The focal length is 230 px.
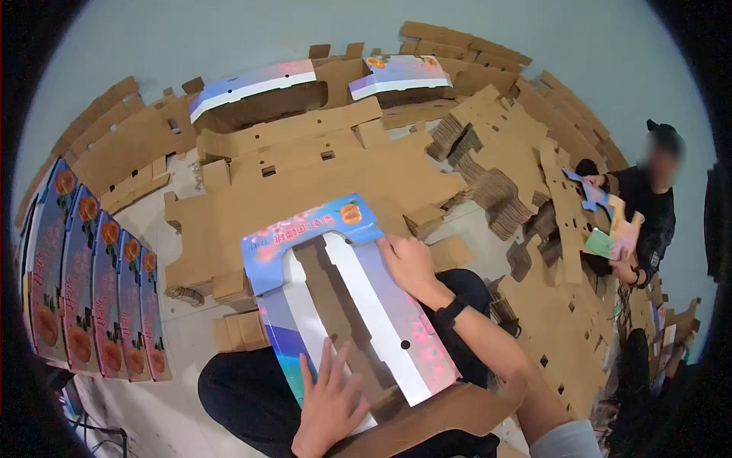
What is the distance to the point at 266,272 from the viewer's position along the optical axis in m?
0.356

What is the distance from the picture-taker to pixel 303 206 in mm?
594

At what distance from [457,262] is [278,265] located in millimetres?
385

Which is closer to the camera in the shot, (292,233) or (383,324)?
(383,324)

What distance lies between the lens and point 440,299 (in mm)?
332

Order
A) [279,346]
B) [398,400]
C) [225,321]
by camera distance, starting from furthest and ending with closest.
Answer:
[225,321] → [279,346] → [398,400]

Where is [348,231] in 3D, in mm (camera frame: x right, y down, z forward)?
(-32, 13, 406)

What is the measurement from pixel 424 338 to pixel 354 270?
0.157 metres

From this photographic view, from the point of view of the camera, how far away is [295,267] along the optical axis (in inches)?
14.81

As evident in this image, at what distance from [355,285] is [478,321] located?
0.669 feet

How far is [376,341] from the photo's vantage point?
0.311 metres

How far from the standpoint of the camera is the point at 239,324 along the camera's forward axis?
0.393m

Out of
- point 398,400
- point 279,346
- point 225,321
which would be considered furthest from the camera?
point 225,321

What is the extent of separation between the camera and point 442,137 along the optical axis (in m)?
0.809

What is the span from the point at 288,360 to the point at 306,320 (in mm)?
71

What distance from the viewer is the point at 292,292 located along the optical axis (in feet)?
1.157

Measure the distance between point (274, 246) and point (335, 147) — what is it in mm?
391

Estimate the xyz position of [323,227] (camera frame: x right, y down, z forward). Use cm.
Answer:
(-7.7, 0.6, 40.9)

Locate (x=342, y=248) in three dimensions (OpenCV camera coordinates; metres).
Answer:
(-0.041, 0.042, 0.396)

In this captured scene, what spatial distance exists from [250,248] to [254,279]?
6.5 centimetres

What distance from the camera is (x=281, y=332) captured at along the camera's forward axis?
31.9 cm
